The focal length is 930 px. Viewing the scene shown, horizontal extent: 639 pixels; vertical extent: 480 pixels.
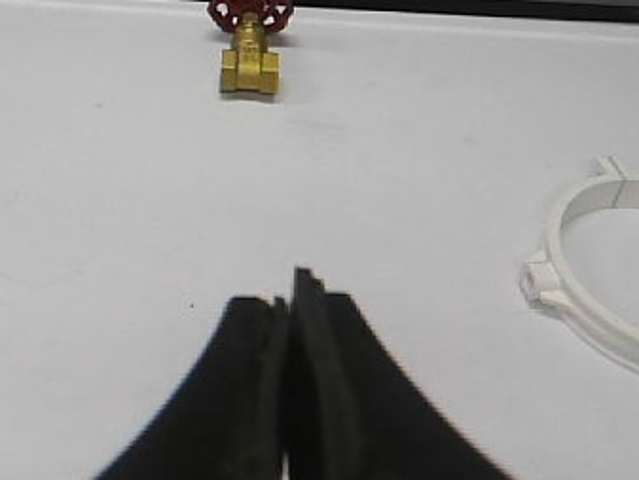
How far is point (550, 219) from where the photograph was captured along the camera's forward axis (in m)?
0.474

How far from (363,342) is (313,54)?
1.593 ft

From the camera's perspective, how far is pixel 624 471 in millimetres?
399

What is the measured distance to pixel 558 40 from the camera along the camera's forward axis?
620mm

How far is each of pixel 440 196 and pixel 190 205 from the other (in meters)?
0.134

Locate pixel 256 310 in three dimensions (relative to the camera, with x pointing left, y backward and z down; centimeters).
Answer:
(0.8, -12.4, 0.9)

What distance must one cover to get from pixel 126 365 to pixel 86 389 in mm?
20

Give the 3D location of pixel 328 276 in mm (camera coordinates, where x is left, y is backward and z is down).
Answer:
(-5, -455, 17)

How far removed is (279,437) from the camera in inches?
4.34

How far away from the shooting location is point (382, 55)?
586 millimetres

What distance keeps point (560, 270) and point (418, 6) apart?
0.256 meters

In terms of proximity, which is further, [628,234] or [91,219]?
[628,234]

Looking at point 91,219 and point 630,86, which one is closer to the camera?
point 91,219

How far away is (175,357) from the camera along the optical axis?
40.9 centimetres

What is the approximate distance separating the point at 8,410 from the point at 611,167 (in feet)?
1.072

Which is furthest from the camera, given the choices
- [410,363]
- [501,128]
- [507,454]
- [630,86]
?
[630,86]

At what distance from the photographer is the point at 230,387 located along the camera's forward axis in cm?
9.9

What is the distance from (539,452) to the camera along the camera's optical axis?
39.9 cm

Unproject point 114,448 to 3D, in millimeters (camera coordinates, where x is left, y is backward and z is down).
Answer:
(82, -379, 82)

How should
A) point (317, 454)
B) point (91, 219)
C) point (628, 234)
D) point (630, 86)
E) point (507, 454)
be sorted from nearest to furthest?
point (317, 454) < point (507, 454) < point (91, 219) < point (628, 234) < point (630, 86)

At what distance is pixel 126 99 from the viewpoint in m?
0.527

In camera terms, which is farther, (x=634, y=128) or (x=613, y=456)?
(x=634, y=128)

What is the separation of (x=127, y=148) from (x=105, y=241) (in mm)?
70
